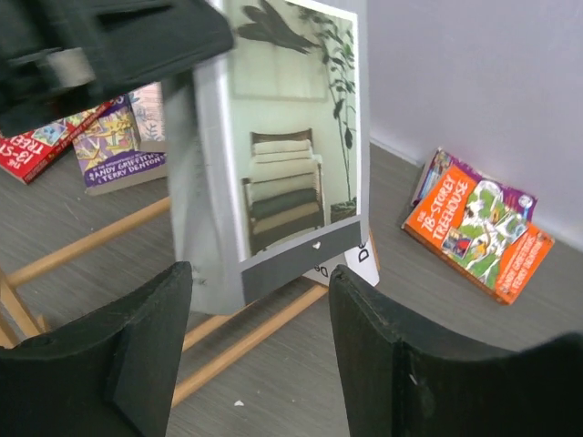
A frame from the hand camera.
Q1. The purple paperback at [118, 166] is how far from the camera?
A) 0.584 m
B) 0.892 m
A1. A

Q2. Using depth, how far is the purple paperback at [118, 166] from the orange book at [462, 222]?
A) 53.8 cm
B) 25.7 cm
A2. A

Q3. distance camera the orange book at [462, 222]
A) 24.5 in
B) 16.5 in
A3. A

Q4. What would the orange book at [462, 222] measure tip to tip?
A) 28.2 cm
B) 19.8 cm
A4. B

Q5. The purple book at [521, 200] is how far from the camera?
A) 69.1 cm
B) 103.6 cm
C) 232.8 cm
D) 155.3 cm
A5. A

